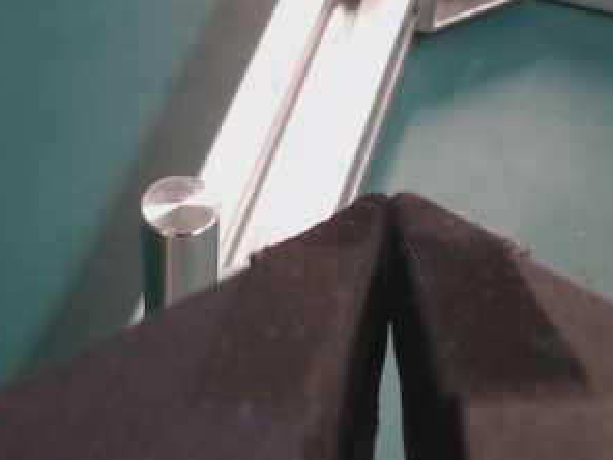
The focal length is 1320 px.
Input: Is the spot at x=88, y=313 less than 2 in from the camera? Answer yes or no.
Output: no
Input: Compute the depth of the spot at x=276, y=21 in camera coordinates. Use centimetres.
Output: The spot at x=276, y=21 sits about 31.1 cm away.
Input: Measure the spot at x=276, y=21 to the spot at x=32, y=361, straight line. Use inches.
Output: I get 7.8 in.
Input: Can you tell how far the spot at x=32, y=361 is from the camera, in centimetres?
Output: It's roughly 12.2 cm from the lens.
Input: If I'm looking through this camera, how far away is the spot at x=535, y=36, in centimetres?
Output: 35.2 cm or so.
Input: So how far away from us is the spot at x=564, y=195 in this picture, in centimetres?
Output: Depth: 31.5 cm.
